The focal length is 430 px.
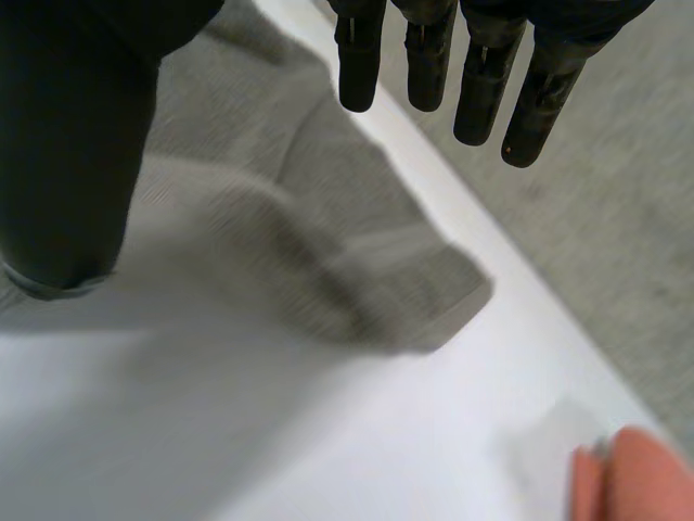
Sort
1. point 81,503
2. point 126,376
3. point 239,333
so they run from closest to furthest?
point 81,503
point 126,376
point 239,333

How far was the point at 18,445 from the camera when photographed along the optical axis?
124 millimetres

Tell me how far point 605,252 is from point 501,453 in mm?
408

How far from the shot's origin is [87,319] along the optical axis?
160mm

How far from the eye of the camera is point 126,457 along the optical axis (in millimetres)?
139

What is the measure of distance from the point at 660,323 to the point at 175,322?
1.972 feet

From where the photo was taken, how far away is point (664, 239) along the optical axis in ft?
1.742

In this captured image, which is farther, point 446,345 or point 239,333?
point 446,345

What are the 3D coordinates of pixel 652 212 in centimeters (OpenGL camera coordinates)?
(39.1, 5.7, -53.5)

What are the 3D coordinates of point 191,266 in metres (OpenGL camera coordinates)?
(-0.074, -0.005, -0.209)

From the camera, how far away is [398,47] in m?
0.713

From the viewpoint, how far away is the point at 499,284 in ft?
1.564

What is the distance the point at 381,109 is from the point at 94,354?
557 mm

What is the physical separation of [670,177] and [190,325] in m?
0.591

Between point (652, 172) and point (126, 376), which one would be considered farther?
point (652, 172)

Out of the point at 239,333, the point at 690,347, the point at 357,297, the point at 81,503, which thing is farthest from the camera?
the point at 690,347

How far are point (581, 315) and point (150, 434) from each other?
60.0 centimetres

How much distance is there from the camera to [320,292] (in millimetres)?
259

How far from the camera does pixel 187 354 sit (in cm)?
17.7

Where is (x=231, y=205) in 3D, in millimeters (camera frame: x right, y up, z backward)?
(-67, 31, -256)

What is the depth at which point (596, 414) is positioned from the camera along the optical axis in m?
0.424

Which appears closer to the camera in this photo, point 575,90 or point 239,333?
point 239,333

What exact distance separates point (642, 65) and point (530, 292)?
1.028 feet
